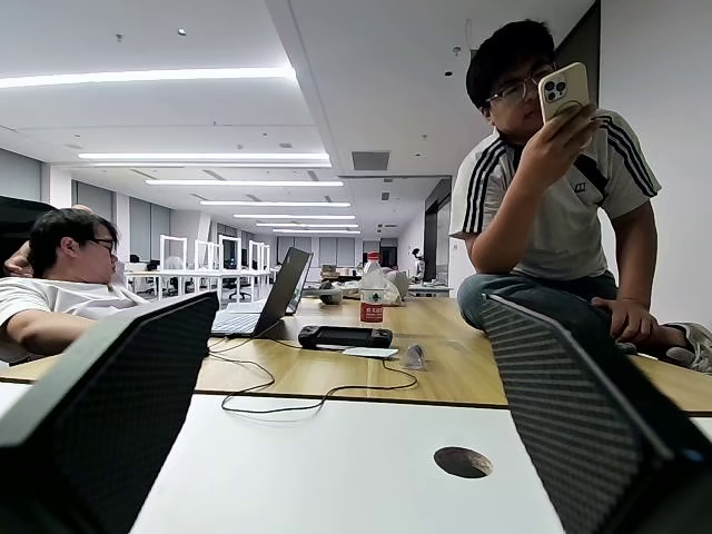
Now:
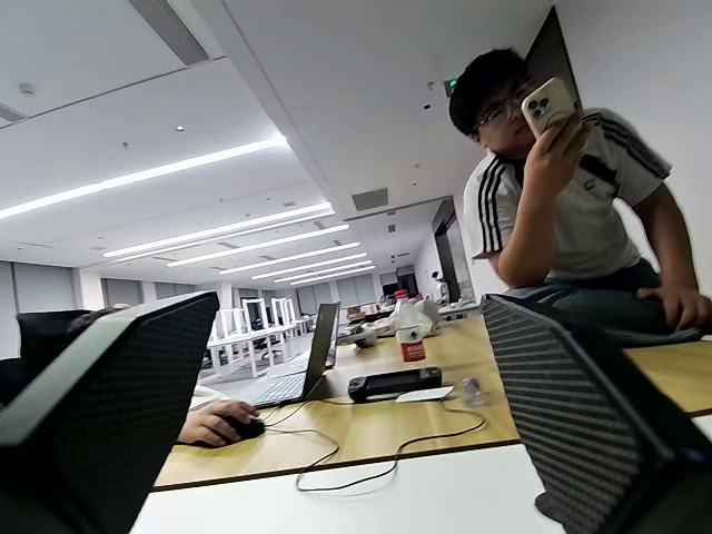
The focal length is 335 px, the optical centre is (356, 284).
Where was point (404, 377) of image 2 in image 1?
[355, 333]
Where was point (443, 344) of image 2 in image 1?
[404, 314]
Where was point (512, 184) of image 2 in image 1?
[508, 169]
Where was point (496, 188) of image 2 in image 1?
[491, 169]
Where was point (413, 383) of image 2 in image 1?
[362, 339]
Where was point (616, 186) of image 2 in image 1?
[604, 195]
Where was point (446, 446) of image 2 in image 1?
[374, 396]
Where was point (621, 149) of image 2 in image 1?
[619, 158]
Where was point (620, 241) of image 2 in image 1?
[592, 250]
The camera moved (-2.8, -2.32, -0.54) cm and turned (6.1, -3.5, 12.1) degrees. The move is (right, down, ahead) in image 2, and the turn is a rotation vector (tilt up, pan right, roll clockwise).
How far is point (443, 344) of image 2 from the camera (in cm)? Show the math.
In image 1: (404, 314)
Lens distortion: small
With the camera's turn undone = (404, 314) rotated by (-6.1, 3.5, -12.1) degrees = (435, 337)
Parallax in x = 435 - 443 = -8 px, too small to triangulate
Depth by eye ≈ 124.4 cm
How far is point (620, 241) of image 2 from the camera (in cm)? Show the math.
In image 1: (592, 250)
Lens distortion: small
With the camera's turn undone = (592, 250) rotated by (-6.1, 3.5, -12.1) degrees = (611, 232)
Parallax in x = 611 - 620 = -9 px, too small to triangulate
Depth by eye ≈ 95.7 cm
